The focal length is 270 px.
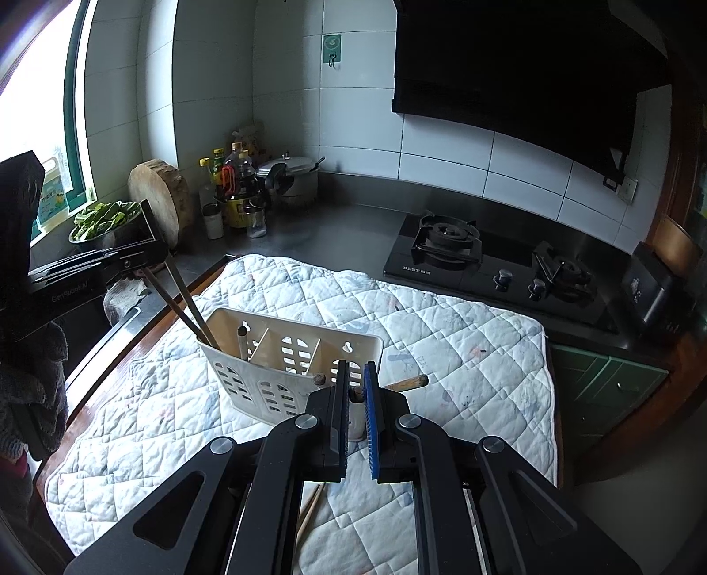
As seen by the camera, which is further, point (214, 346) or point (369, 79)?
point (369, 79)

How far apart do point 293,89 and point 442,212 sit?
77.8 centimetres

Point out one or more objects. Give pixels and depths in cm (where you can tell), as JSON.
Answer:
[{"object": "white slotted utensil holder", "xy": [283, 354], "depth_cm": 31.7}, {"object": "chopping block", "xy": [161, 199], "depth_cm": 59.2}, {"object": "quilted white mat", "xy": [441, 354], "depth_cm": 43.6}, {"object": "gas hob", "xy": [490, 261], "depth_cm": 74.6}, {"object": "pot", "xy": [289, 177], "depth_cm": 82.5}, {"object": "wooden handle", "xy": [404, 383]}]

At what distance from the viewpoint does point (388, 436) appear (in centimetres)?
7.3

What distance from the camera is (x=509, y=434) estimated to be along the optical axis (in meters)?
0.314

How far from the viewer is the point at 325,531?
223 mm

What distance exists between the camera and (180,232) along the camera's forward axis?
654 mm

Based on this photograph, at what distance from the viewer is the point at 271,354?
304 millimetres

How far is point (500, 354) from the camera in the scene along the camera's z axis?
1.418 ft

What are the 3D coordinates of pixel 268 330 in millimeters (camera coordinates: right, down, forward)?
(-95, 33, 297)

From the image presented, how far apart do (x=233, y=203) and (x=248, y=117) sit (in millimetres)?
514

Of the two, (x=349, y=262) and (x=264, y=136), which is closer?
(x=349, y=262)

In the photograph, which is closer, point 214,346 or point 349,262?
point 214,346

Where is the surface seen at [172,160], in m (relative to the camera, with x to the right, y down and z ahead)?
(-0.605, -0.474, 0.681)

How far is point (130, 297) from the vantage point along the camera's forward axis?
1.784 ft

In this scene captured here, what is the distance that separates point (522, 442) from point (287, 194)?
943mm

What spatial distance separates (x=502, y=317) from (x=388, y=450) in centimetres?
53.9

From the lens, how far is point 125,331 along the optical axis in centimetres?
45.8
